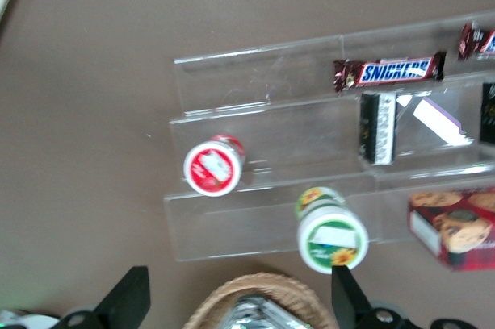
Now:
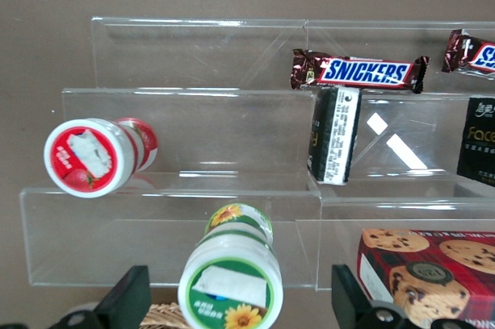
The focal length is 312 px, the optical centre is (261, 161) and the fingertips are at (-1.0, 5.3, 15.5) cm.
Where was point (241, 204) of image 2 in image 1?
[319, 187]
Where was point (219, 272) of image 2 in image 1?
[326, 230]
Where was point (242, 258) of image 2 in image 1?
[338, 219]
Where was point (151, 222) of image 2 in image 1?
[256, 208]
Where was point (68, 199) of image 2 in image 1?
[196, 200]
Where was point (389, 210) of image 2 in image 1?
[428, 178]
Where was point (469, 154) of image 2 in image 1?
[487, 127]
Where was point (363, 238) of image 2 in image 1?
[411, 201]
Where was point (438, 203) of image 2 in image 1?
[466, 168]
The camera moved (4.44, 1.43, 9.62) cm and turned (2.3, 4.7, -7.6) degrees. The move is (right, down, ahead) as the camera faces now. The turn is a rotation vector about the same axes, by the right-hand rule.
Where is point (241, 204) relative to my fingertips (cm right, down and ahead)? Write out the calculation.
Match in image 1: (319, 187)
Lens distortion: small
With the camera's turn undone = (319, 187) rotated by (-2.3, -4.7, 7.6) degrees = (288, 205)
Shift in x = 288 - 241 = 47 px
Pixels from centre = 288 - 261 = 27 px
Depth = (focal length × move right - pixels from centre × move ahead) / shift = (312 × 4.44 - 27 × 9.62) / 47 = (1385.28 - 259.74) / 47 = 1125.54 / 47 = 23.9 cm
Right of the camera = (x - centre x) × depth / focal length = (241 - 261) × 23.9 / 312 = -1.5 cm
Down from the camera = (y - centre y) × depth / focal length = (204 - 161) × 23.9 / 312 = 3.3 cm
From the fingertips = (right, down, depth) - fingertips = (-1.5, 3.3, 23.9) - (-1.0, 5.3, 15.5) = (-0.5, -2.0, 8.4) cm
Would closing now pinch that exact spot? no
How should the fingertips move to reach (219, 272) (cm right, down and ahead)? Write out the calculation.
Match in image 1: (326, 230)
Lens distortion: small
With the camera's turn undone = (326, 230) rotated by (-2.3, -4.7, 7.6) degrees = (290, 249)
Shift in x = 290 - 219 = 71 px
Pixels from centre = 290 - 261 = 29 px
Depth = (focal length × move right - pixels from centre × move ahead) / shift = (312 × 4.44 - 29 × 9.62) / 71 = (1385.28 - 278.98) / 71 = 1106.3 / 71 = 15.6 cm
Right of the camera = (x - centre x) × depth / focal length = (219 - 261) × 15.6 / 312 = -2.1 cm
Down from the camera = (y - centre y) × depth / focal length = (272 - 161) × 15.6 / 312 = 5.5 cm
From the fingertips = (right, down, depth) - fingertips = (-2.1, 5.5, 15.6) - (-1.0, 5.3, 15.5) = (-1.1, 0.2, 0.1) cm
Would closing now pinch that exact spot? yes
